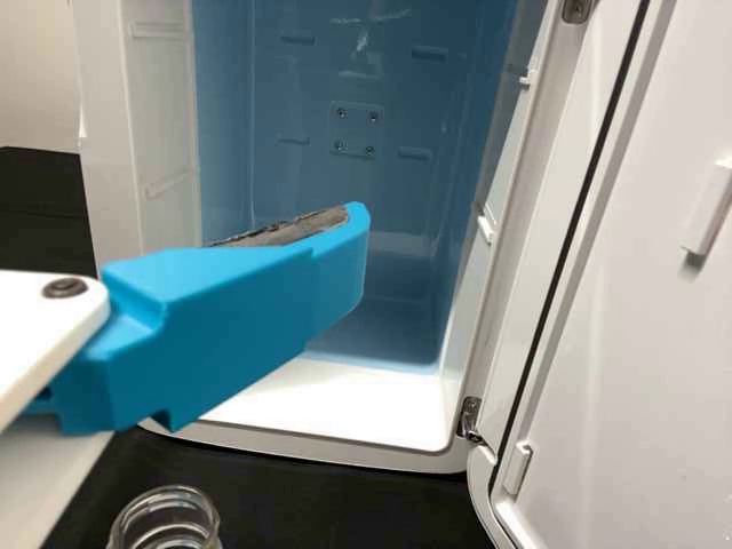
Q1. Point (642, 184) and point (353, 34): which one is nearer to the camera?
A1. Point (642, 184).

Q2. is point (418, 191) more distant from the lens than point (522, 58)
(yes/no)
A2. Yes.

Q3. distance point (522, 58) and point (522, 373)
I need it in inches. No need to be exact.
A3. 7 inches.

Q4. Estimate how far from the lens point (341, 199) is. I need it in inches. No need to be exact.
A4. 19 inches.

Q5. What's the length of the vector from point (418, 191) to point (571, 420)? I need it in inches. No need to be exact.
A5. 11 inches.

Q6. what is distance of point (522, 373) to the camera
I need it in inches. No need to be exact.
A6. 11 inches.

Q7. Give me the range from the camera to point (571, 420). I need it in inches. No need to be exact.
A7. 10 inches.

